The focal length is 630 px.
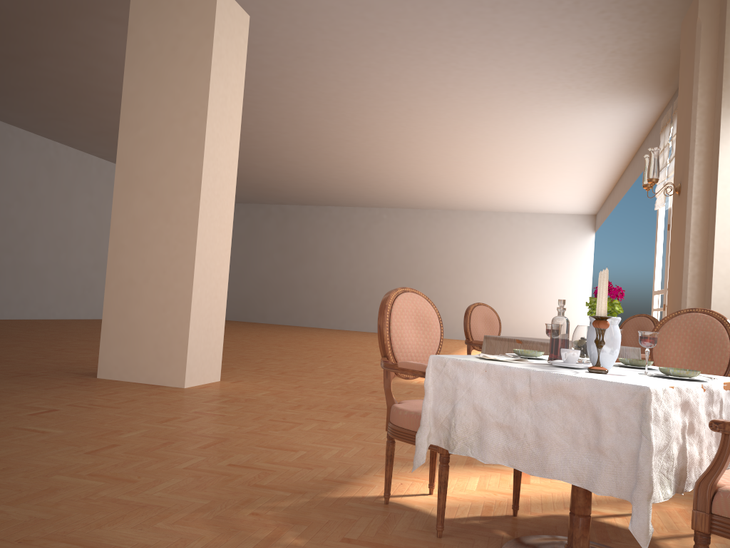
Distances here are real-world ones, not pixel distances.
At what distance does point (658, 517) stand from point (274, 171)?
13998 millimetres

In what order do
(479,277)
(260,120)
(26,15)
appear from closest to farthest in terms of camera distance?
(26,15), (260,120), (479,277)

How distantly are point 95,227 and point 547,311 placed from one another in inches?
501

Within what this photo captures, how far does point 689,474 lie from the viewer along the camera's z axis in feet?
5.90

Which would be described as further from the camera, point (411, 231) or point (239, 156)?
point (411, 231)

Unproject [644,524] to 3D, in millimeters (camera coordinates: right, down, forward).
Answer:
(706, 614, 1599)

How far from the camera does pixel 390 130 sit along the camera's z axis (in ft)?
37.3

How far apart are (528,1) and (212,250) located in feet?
13.1

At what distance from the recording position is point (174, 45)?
5.73 m

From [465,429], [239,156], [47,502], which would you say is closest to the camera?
[465,429]

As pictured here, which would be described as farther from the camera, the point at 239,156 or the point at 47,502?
the point at 239,156

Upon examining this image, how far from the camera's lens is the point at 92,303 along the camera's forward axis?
15.7m

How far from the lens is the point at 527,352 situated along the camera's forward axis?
2.37 metres

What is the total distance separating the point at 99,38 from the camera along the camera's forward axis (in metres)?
8.13

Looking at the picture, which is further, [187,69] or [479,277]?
[479,277]

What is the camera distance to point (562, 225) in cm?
1888

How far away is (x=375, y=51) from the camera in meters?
7.87

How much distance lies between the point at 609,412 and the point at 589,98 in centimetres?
828

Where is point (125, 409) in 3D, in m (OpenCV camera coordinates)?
(-1.66, 0.88, 4.36)

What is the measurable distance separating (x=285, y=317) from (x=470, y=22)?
49.5 ft

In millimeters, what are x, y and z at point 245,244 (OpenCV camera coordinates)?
(-4050, -1265, 21443)

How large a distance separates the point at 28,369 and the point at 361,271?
48.5 ft

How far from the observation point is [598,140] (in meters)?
11.0
